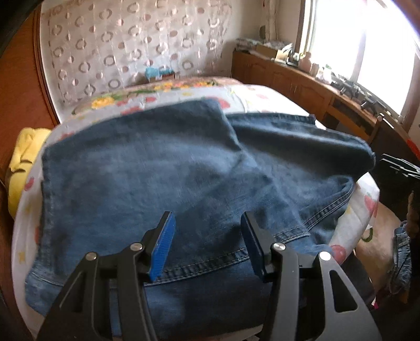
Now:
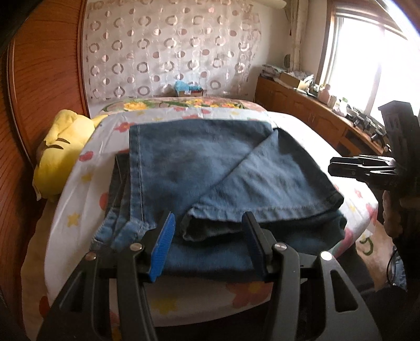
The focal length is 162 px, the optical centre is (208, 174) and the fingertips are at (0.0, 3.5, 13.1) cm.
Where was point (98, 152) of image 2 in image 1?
[37, 177]
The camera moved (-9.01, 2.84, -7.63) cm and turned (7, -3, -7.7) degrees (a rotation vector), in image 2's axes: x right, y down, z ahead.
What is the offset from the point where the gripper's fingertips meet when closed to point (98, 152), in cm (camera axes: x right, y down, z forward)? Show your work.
In image 1: (37, 177)
Lens distortion: too large to triangulate
Depth ≈ 25.8 cm
Right of the camera ≈ -21.2 cm
Down from the camera ≈ -4.2 cm
Offset = (right, down, depth) - fingertips = (-21.2, -4.2, 25.8) - (0.0, 3.5, 13.1) = (-21.2, -7.7, 12.7) cm
Between the fingers? no
